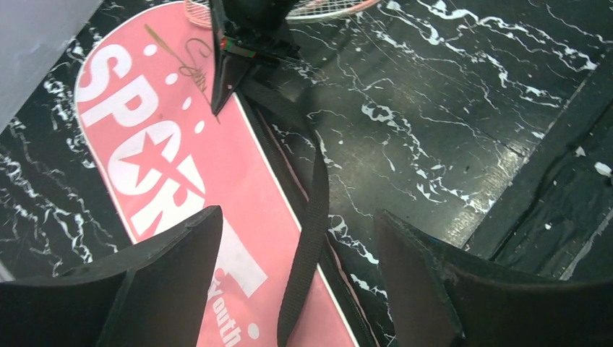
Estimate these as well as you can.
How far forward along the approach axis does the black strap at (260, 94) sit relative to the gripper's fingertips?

16.9 centimetres.

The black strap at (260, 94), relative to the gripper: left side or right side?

Left.

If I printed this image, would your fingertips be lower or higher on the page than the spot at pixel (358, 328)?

Higher.

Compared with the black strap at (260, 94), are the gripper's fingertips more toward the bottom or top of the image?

Bottom.

